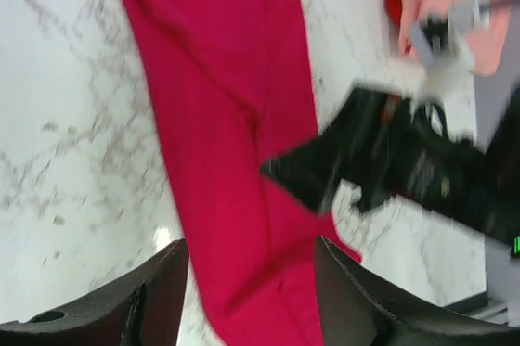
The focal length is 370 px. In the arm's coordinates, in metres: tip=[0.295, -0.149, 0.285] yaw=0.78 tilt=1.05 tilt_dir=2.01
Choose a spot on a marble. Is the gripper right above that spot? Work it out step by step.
Marble: at (63, 204)
Where the gripper would land: (125, 236)
Error right in the image: about -0.060 m
Error up in the image: about 0.032 m
Image right, in the arm's axes = (cos(yaw), sin(yaw)) = (cos(0.78), sin(0.78)) = (0.711, 0.703)
Image up, in the arm's axes = (-sin(yaw), cos(yaw)) = (-0.703, 0.711)
Move = error right * image right + error up * image up = -0.060 * (0.711, 0.703) + 0.032 * (-0.703, 0.711) = (-0.065, -0.019) m
Goal = tip + move = (0.295, -0.149) + (-0.065, -0.019) = (0.230, -0.168) m
Length of the move = sqrt((-0.065)^2 + (-0.019)^2) = 0.068 m
Lined up (within 0.02 m)? 0.068 >= 0.02, so no
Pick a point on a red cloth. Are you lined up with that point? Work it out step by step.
Red cloth: at (222, 41)
Where the gripper would land: (125, 236)
Error right in the image: about 0.105 m
Error up in the image: about 0.233 m
Image right, in the arm's axes = (cos(yaw), sin(yaw)) = (cos(0.78), sin(0.78)) = (0.711, 0.703)
Image up, in the arm's axes = (-sin(yaw), cos(yaw)) = (-0.703, 0.711)
Move = error right * image right + error up * image up = 0.105 * (0.711, 0.703) + 0.233 * (-0.703, 0.711) = (-0.089, 0.239) m
Goal = tip + move = (0.295, -0.149) + (-0.089, 0.239) = (0.206, 0.090) m
Length of the move = sqrt((-0.089)^2 + 0.239^2) = 0.255 m
Lined up (within 0.02 m)? 0.255 >= 0.02, so no
